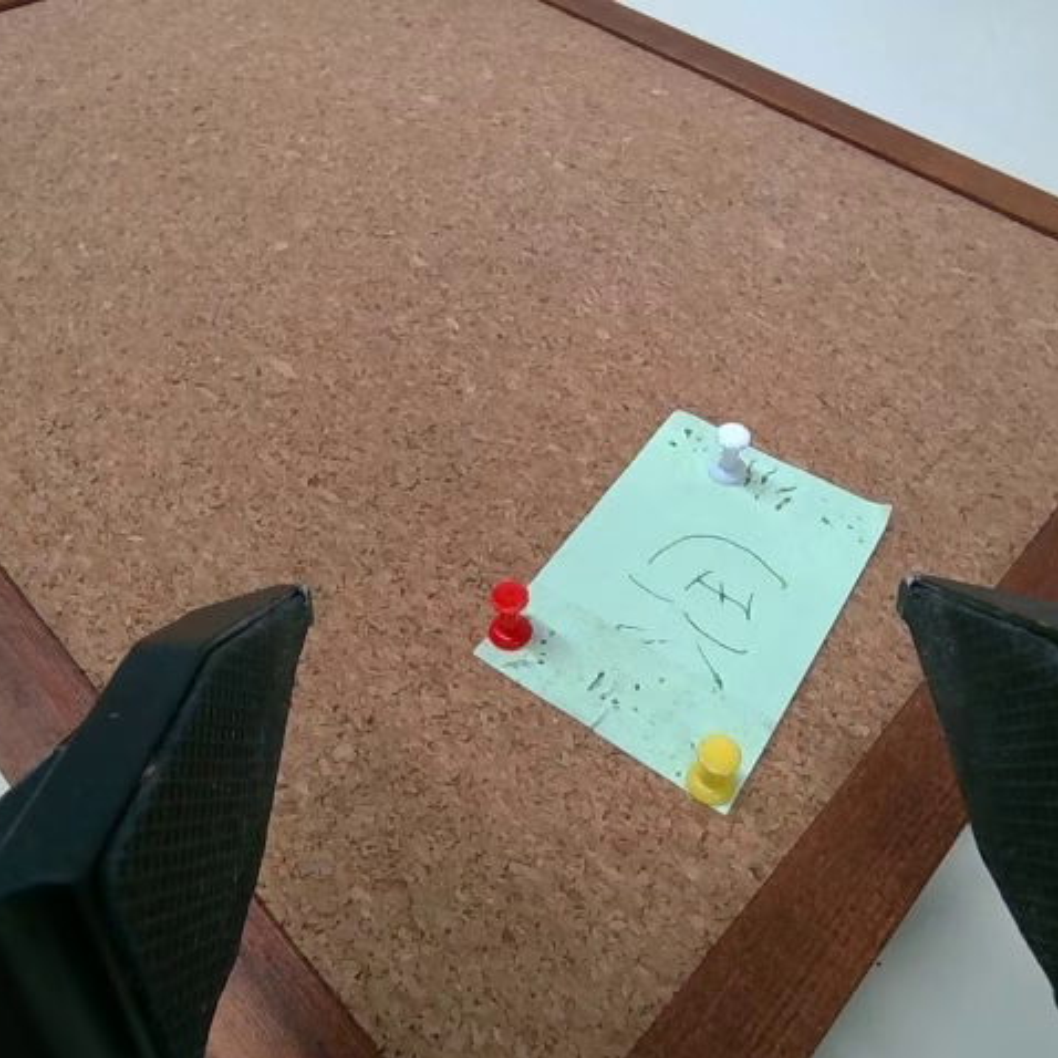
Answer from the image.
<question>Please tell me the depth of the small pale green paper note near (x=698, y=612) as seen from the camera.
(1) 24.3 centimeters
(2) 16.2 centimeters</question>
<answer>(2)</answer>
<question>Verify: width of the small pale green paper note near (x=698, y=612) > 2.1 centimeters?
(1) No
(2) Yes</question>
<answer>(2)</answer>
